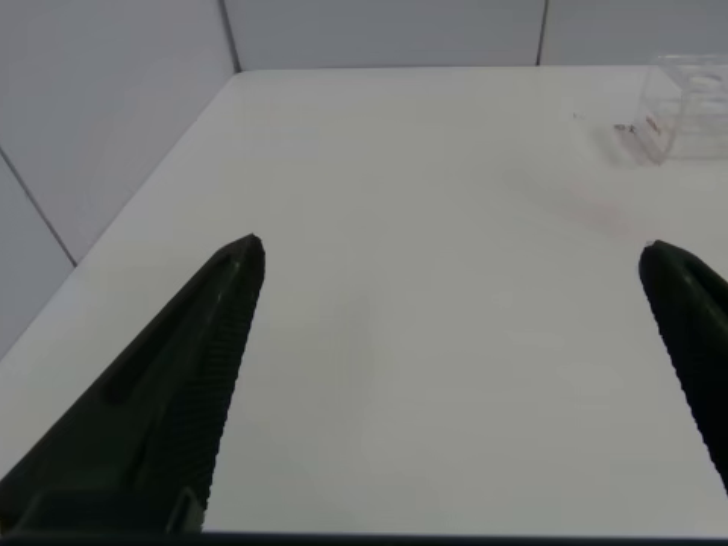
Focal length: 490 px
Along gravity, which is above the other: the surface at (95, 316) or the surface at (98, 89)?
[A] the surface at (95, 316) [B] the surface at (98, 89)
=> [B] the surface at (98, 89)
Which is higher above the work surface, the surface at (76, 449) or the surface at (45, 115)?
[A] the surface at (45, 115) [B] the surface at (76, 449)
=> [B] the surface at (76, 449)
